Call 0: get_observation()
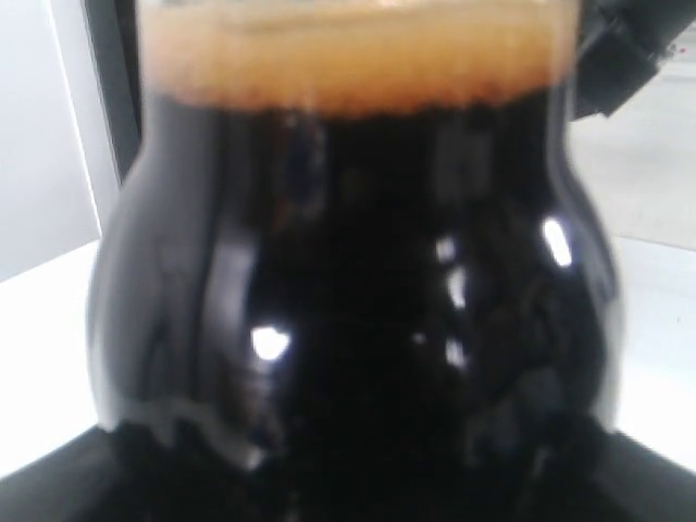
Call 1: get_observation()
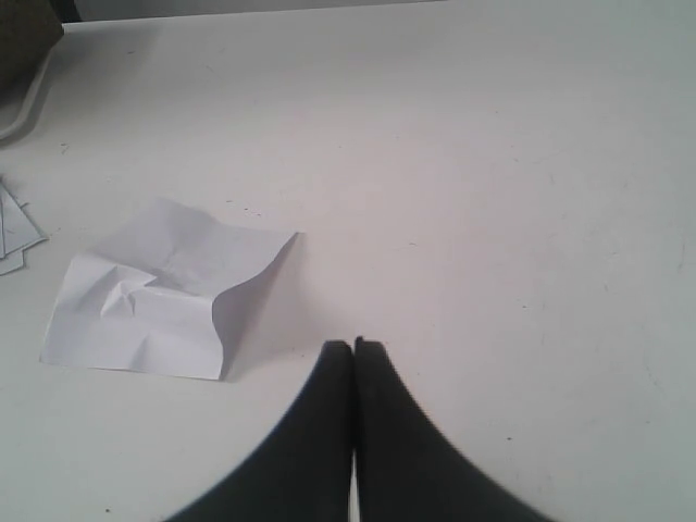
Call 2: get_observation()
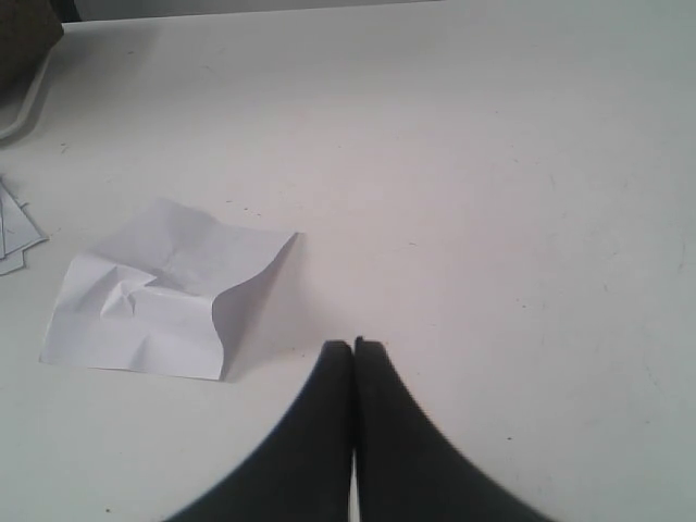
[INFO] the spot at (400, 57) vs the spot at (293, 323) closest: the spot at (293, 323)
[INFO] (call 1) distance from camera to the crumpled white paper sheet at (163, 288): 28.8cm
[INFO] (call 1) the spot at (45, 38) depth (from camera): 54.6cm
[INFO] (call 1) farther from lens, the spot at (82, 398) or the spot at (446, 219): the spot at (446, 219)
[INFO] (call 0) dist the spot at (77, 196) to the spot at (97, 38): 26.9cm
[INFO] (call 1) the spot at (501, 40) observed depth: 56.2cm
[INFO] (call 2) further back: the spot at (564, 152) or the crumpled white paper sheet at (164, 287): the spot at (564, 152)
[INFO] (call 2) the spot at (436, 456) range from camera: 7.4cm
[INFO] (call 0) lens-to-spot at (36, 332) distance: 39.8cm
